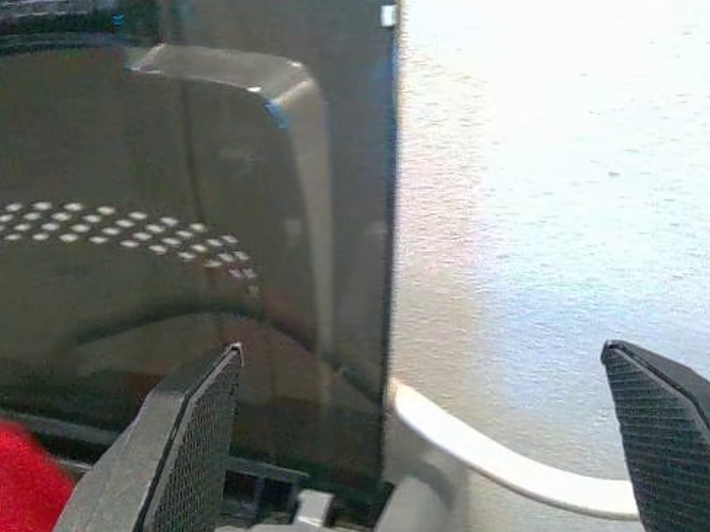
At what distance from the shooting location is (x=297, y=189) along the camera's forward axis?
284 millimetres

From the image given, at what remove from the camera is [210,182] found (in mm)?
302

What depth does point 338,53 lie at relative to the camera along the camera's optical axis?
0.267 meters

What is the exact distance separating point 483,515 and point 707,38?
0.352 m

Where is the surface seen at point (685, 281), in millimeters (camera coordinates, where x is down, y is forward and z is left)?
(10, 385, -218)

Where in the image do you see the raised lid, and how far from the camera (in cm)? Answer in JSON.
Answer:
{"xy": [111, 231], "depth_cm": 33.4}

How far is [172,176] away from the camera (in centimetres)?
30.9

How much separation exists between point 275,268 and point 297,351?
0.045 meters

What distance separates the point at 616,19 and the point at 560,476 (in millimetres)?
273

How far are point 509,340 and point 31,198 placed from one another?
12.93 inches

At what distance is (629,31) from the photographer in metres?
0.360

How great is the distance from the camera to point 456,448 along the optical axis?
273 millimetres

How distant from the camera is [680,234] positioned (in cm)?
38.0

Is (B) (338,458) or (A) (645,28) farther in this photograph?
(A) (645,28)

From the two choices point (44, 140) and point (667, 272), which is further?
point (667, 272)

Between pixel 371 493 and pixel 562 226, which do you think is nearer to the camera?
pixel 371 493

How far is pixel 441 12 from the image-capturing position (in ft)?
1.284

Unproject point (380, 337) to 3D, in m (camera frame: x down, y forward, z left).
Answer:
(0.035, 0.284, -0.012)
